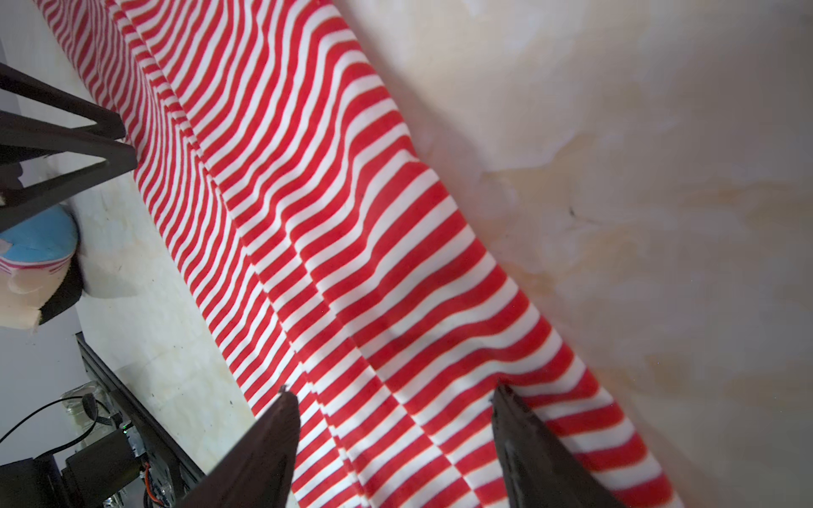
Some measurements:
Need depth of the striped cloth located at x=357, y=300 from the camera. Somewhere near 11.4 cm.
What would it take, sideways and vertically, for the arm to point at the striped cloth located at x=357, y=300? Correction is 1.7 cm to the left and 1.9 cm up.
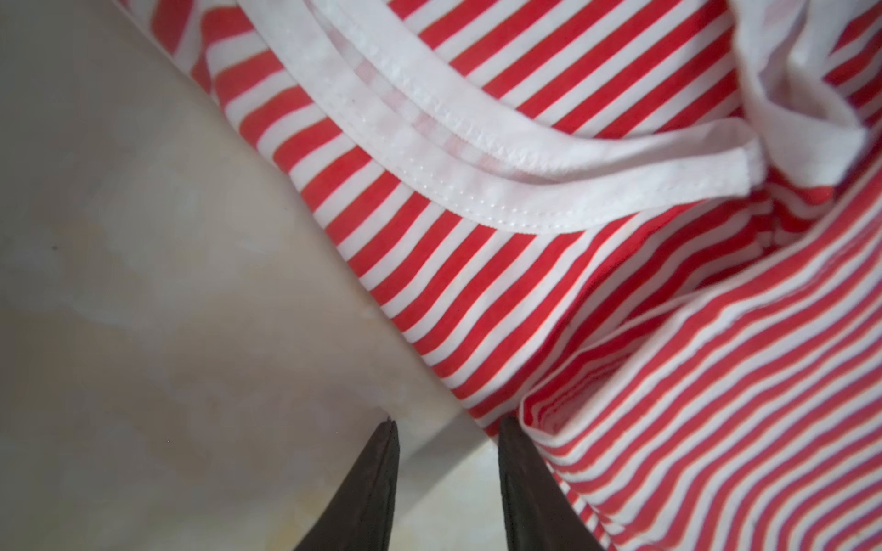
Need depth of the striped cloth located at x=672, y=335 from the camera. Somewhere near 7.9 cm.
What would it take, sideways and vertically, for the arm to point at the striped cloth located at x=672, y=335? Correction is 5.9 cm to the right and 3.8 cm up.
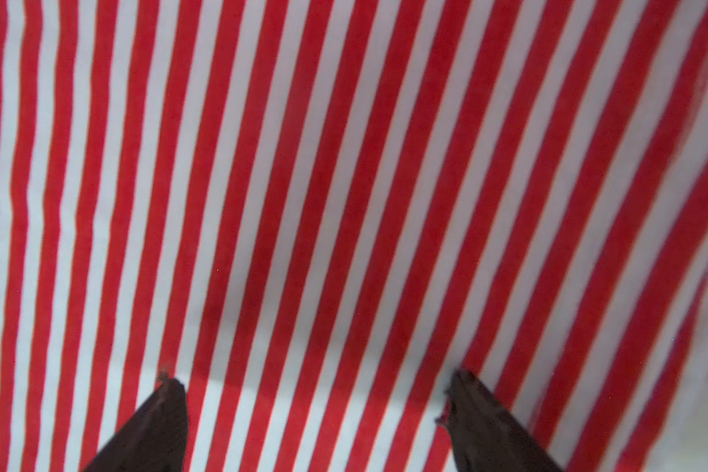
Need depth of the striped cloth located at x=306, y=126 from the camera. Somewhere near 9.2 cm.
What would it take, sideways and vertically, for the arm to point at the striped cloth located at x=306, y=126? Correction is 0.4 cm to the left and 5.8 cm up.
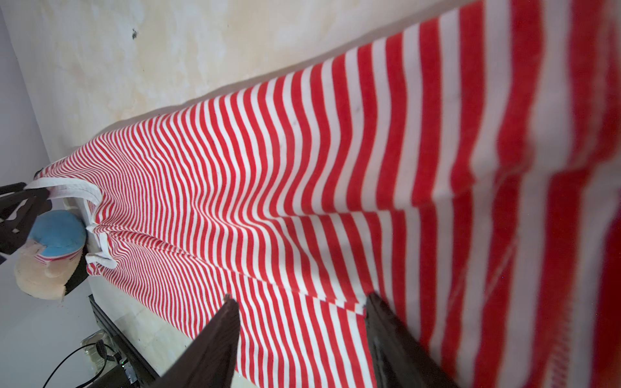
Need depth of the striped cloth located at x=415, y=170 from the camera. Somewhere near 7.5 cm.
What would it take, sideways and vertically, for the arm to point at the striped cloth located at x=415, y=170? Correction is 3.8 cm to the right and 6.0 cm up.
